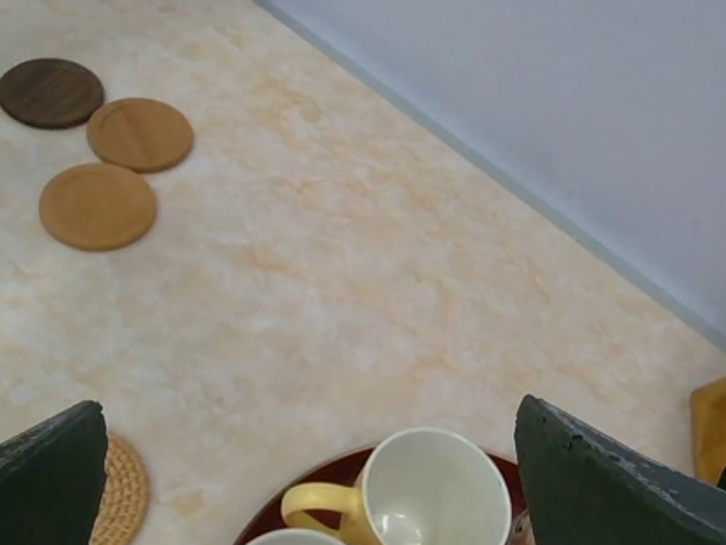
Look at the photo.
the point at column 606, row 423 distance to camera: 534 millimeters
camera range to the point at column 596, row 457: 109 millimeters
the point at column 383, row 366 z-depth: 517 millimeters
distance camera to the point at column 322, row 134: 662 millimeters
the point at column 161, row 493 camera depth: 417 millimeters
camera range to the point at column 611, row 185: 650 millimeters
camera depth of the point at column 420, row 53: 712 millimeters
